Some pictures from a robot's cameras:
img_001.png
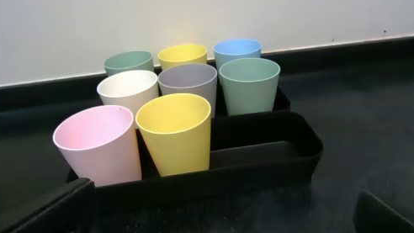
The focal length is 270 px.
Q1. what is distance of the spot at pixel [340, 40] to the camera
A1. 0.489 metres.

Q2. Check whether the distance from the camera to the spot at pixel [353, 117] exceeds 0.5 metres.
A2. No.

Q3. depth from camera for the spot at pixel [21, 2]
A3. 0.419 metres.

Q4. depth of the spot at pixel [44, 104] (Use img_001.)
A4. 0.500 metres.

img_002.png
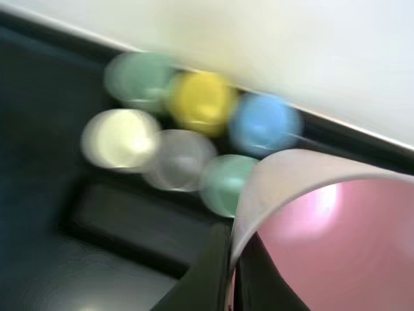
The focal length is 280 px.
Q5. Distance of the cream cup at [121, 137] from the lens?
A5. 0.359 metres.

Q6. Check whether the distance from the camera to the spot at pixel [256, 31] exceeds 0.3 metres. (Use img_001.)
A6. Yes.

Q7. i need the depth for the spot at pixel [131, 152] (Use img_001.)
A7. 0.273 metres.

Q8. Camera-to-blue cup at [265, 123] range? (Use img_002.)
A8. 0.369 metres.

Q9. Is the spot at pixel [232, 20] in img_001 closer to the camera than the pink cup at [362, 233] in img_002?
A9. No.

